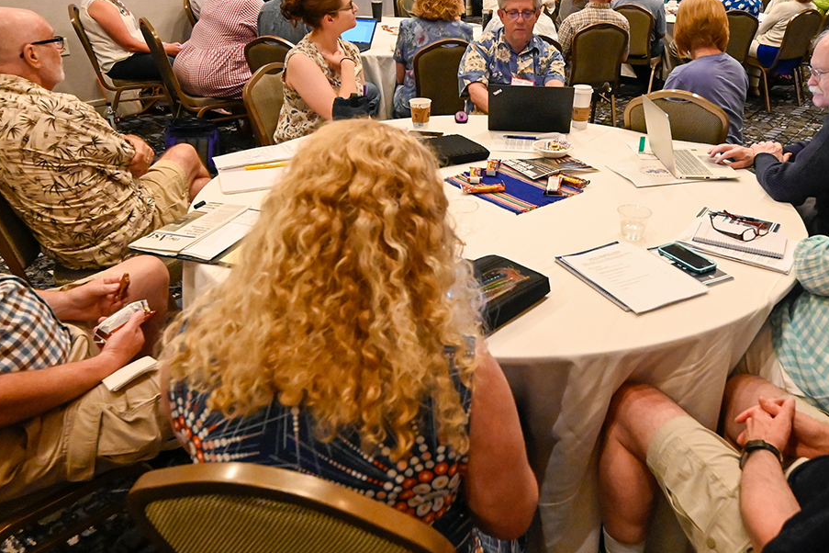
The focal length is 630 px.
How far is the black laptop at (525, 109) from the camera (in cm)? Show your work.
Edge pixels: (488, 108), (572, 110)
Physical span ≈ 32.7 cm
Span in pixels = √((572 - 488)² + (110 - 108)²) = 84 px
Distance = focal length × physical span / span in pixels = 630 × 32.7 / 84 = 245.2 cm
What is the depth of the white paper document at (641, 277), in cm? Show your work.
Edge pixels: (557, 257), (707, 290)
Physical span ≈ 35.0 cm
Span in pixels = √((707 - 557)² + (290 - 257)²) = 154 px
Distance = focal length × physical span / span in pixels = 630 × 35.0 / 154 = 143.2 cm
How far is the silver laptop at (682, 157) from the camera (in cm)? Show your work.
Edge pixels: (630, 124), (726, 124)
Physical span ≈ 32.7 cm
Span in pixels = 726 - 630 = 96 px
Distance = focal length × physical span / span in pixels = 630 × 32.7 / 96 = 214.6 cm
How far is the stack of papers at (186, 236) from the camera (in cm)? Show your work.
Edge pixels: (129, 245), (258, 211)
Physical span ≈ 34.9 cm
Span in pixels = √((258 - 129)² + (245 - 211)²) = 133 px
Distance = focal length × physical span / span in pixels = 630 × 34.9 / 133 = 165.3 cm
